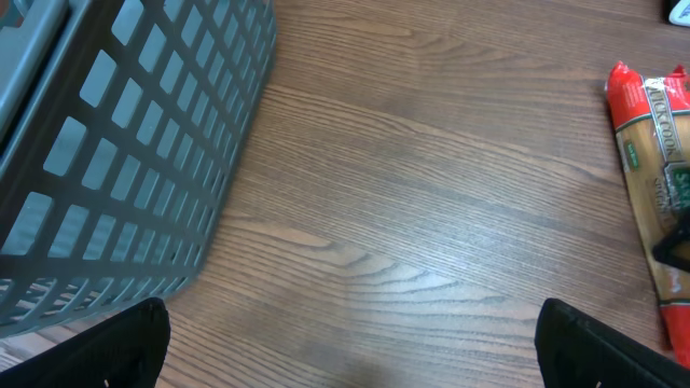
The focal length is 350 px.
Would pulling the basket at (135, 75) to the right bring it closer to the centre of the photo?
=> yes
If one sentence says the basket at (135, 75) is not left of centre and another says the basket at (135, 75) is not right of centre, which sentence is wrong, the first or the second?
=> the first
